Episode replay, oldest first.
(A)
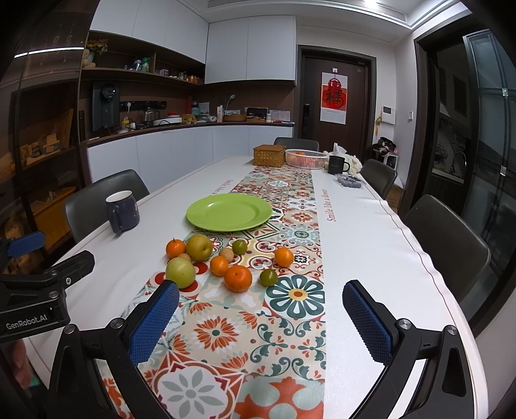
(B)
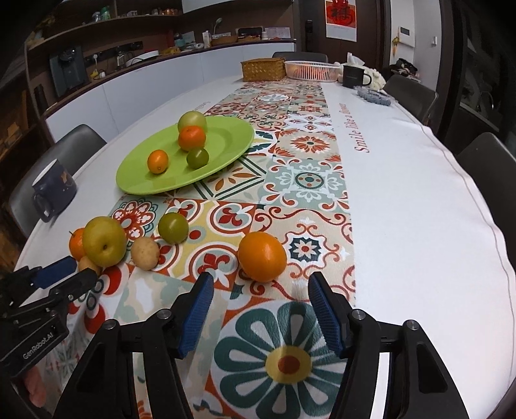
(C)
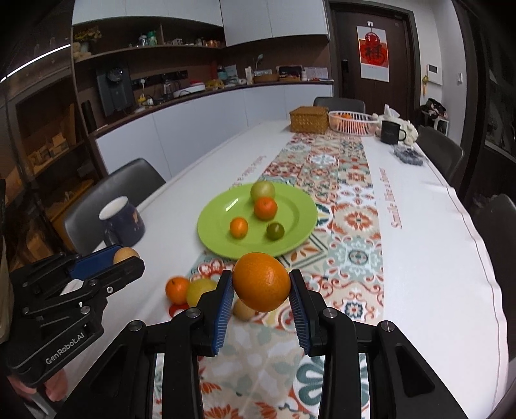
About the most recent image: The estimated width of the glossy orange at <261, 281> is 3.5 centimetres.
